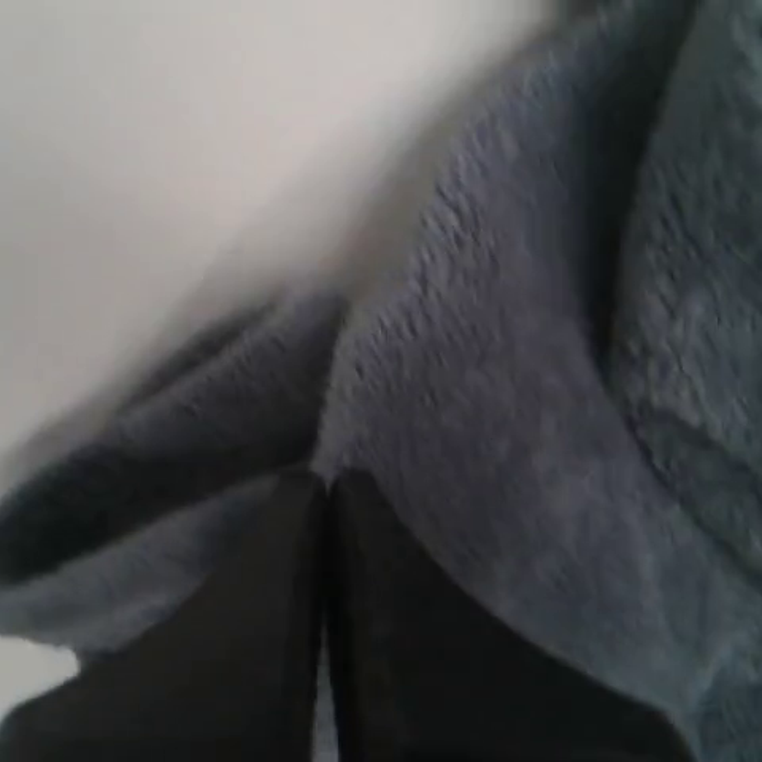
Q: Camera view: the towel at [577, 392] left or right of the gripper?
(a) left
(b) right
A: (b)
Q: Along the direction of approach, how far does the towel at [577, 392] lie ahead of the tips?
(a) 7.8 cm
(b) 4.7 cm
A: (b)
